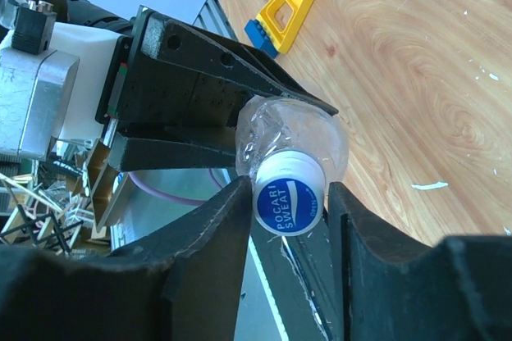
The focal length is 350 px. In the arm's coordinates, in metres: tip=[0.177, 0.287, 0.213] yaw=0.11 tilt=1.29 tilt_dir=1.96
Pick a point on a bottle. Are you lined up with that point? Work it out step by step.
Bottle: pixel (290, 138)
Where the gripper would land if it went straight down: (465, 216)
Offset right in the image ≈ -0.014 m
Offset up in the image ≈ 0.027 m
Image right, in the arm's axes = (cos(yaw), sin(yaw)) = (cos(0.11), sin(0.11)) = (0.994, 0.110)
Image up, in the arm's axes = (-sin(yaw), cos(yaw)) = (-0.110, 0.994)
Move = offset right · image right + offset up · image up = -0.014 · (0.994, 0.110) + 0.027 · (-0.110, 0.994) = (-0.017, 0.025) m
Target = tip + move = (0.177, 0.287) + (-0.017, 0.025) = (0.160, 0.312) m
Distance to move = √((-0.017)² + 0.025²) = 0.030 m
Lined up (within 0.02 m)? 0.030 ≥ 0.02, so no
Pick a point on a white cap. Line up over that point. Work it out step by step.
White cap: pixel (290, 180)
Where the gripper would land if it went straight down: (465, 216)
Offset right in the image ≈ 0.009 m (measured parallel to the ground, though from here the point appears left of the landing spot)
Offset up in the image ≈ -0.001 m
Image right, in the arm's axes = (cos(yaw), sin(yaw)) = (cos(0.11), sin(0.11)) = (0.994, 0.110)
Image up, in the arm's axes = (-sin(yaw), cos(yaw)) = (-0.110, 0.994)
Move = offset right · image right + offset up · image up = 0.009 · (0.994, 0.110) + (-0.001) · (-0.110, 0.994) = (0.009, 0.000) m
Target = tip + move = (0.177, 0.287) + (0.009, 0.000) = (0.186, 0.287) m
Distance to move = √(0.009² + 0.000²) = 0.009 m
Already lined up (within 0.02 m)? 0.009 < 0.02, so yes
